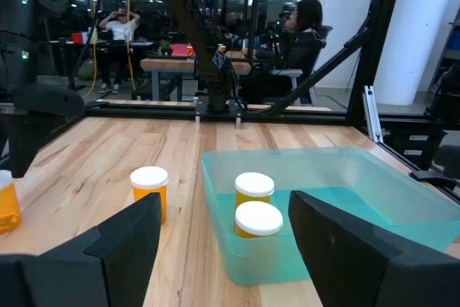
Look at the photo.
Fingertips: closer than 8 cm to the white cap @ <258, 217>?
no
